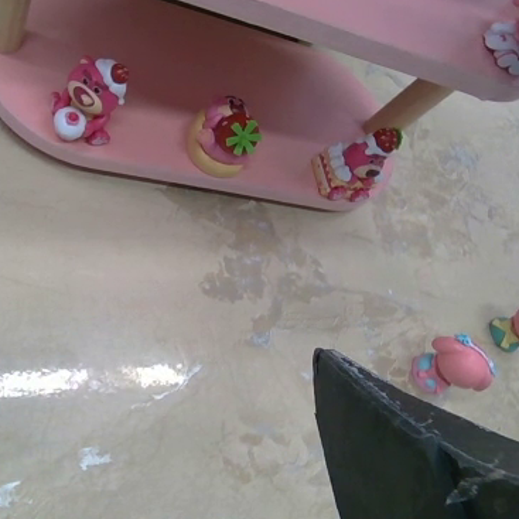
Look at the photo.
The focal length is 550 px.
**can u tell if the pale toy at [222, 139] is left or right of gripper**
The answer is right.

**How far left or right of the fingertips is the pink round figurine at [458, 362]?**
9.4 inches right to line up with the pink round figurine at [458, 362].

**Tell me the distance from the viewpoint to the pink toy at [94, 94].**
Maybe 14.2 inches.

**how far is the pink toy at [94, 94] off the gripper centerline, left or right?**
1.8 inches left.

